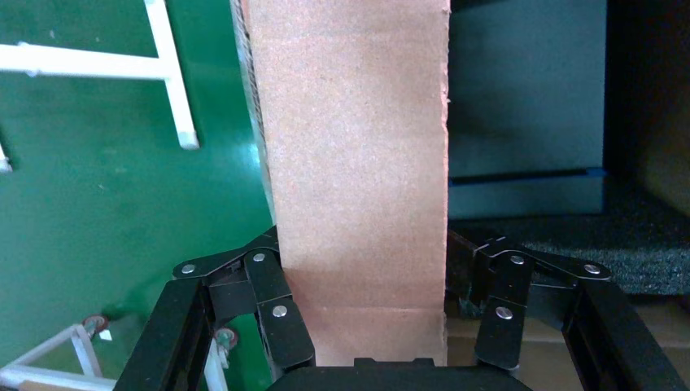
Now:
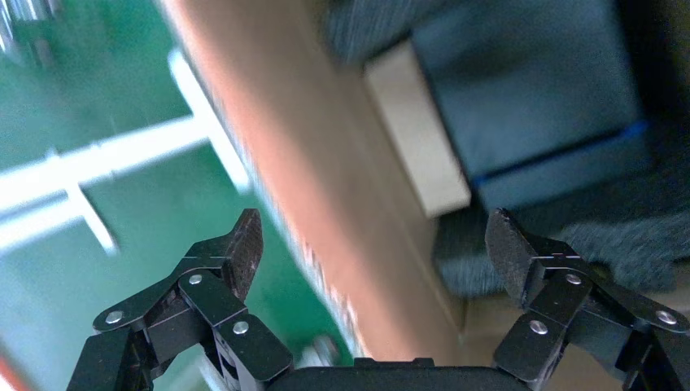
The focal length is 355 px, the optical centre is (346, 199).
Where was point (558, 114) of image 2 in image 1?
[536, 139]
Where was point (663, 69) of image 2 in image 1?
[628, 128]
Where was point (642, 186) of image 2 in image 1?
[591, 224]
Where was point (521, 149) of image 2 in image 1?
[494, 164]
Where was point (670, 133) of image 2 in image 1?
[617, 188]
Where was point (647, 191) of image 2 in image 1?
[596, 229]
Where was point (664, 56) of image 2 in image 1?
[632, 116]
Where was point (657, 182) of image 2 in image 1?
[605, 223]
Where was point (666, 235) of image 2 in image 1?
[609, 268]
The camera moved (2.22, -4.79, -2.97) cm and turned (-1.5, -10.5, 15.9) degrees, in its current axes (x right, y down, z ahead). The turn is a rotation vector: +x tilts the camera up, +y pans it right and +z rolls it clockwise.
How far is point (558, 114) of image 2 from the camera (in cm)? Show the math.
Same point in image 1: (536, 139)
Lens distortion: small
Without the rotation = (536, 139) rotated by (1.5, 10.5, -15.9) degrees = (601, 55)
Disparity in y = 55 − 114 = -59 px
Pixels from centre = 55 − 199 = -144 px
Depth = (focal length × move down − pixels from centre × move ahead) ÷ disparity = (355 × (-4.79) − (-144) × (-2.97)) ÷ (-59) = (-1700.45 − 427.68) ÷ (-59) = -2128.13 ÷ (-59) = 36.1 cm
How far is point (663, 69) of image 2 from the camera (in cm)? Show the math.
Same point in image 1: (628, 128)
Lens distortion: small
Without the rotation = (628, 128) rotated by (1.5, 10.5, -15.9) degrees = (716, 5)
Disparity in y = 5 − 69 = -64 px
Pixels from centre = 5 − 199 = -194 px
Depth = (focal length × move down − pixels from centre × move ahead) ÷ disparity = (355 × (-4.79) − (-194) × (-2.97)) ÷ (-64) = (-1700.45 − 576.18) ÷ (-64) = -2276.63 ÷ (-64) = 35.6 cm
